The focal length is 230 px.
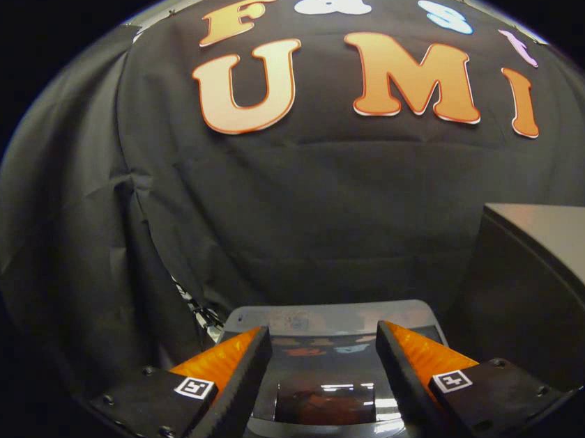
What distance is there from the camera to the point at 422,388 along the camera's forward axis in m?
0.052

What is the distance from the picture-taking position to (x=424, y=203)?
1.905 ft

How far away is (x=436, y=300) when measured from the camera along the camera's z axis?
71.5 centimetres

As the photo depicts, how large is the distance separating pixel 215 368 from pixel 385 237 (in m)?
0.656

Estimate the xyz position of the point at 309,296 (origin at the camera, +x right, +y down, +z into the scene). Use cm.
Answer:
(6.1, 34.1, 82.3)

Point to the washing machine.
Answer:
(326, 425)

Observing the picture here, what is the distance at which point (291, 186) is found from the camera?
65.2 cm

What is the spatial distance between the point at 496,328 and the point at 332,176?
0.552 m

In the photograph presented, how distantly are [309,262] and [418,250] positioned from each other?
0.368m

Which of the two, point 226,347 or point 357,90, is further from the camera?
point 357,90

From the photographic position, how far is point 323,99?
518 mm

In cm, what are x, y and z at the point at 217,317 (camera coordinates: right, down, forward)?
(-36.9, 52.0, 94.5)

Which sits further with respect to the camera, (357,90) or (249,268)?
(249,268)

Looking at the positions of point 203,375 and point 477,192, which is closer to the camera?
point 203,375

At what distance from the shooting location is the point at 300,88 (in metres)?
0.516

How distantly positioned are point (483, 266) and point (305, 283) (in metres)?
0.638

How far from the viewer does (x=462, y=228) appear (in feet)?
1.898

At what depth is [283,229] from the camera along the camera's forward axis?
0.721 m
